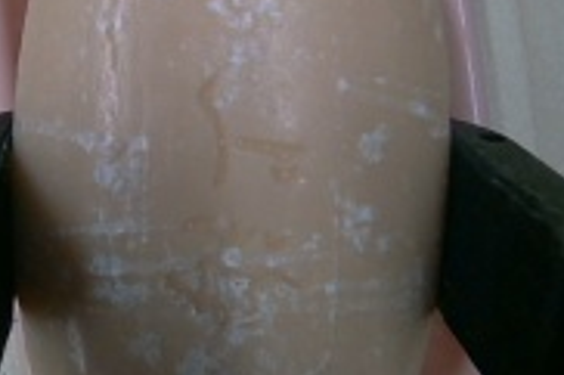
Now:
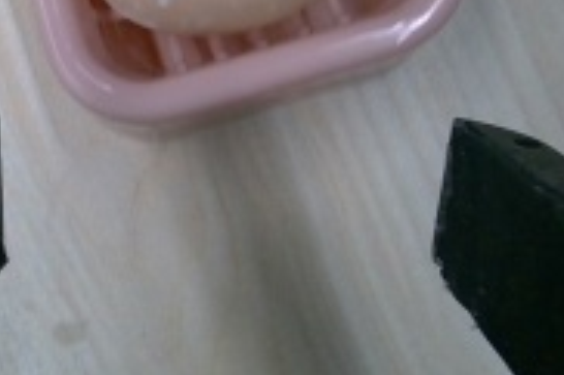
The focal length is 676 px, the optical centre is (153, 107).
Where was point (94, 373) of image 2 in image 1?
out of view
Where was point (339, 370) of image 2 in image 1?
out of view
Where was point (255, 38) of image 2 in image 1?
out of view
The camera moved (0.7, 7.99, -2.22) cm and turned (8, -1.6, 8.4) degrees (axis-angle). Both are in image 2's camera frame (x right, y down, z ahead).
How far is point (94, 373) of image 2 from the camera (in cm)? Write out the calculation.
Same point in image 1: out of view, so can't triangulate
Depth ≈ 15.9 cm
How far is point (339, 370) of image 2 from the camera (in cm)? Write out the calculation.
Same point in image 1: out of view, so can't triangulate
Depth ≈ 15.4 cm
